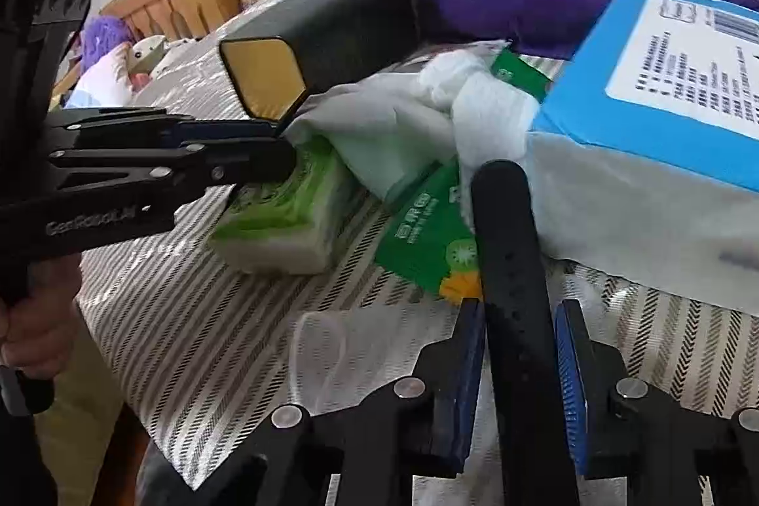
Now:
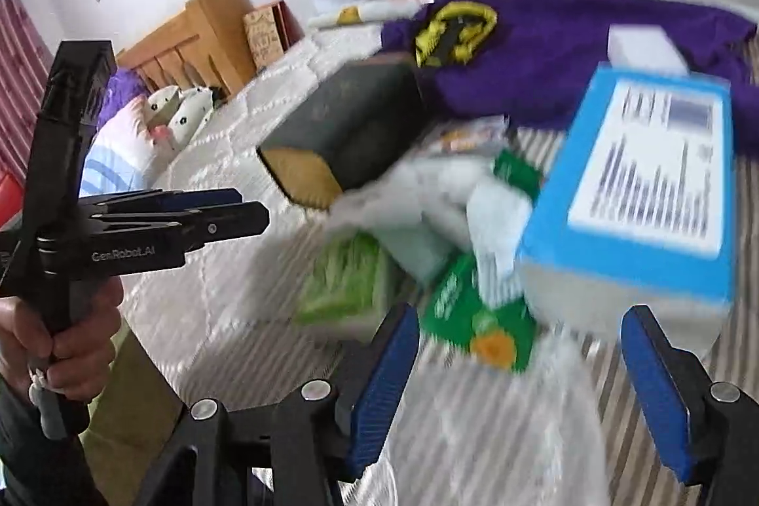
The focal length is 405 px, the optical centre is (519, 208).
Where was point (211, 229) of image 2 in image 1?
moved
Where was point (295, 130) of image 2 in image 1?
[263, 22]
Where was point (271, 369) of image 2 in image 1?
[188, 305]
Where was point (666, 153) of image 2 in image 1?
[720, 52]
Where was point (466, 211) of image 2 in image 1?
[452, 110]
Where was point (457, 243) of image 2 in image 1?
[436, 151]
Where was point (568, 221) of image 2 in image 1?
[608, 91]
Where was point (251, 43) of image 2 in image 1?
out of view
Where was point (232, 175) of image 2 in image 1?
[194, 96]
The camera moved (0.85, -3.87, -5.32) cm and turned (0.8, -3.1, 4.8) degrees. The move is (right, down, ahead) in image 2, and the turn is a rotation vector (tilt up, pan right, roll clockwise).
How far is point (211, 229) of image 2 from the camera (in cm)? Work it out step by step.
Same point in image 1: it moved, so can't triangulate
Depth ≈ 16.5 cm
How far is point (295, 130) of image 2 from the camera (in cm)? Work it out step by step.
Same point in image 1: (263, 22)
Lens distortion: too large to triangulate
Depth ≈ 24.3 cm
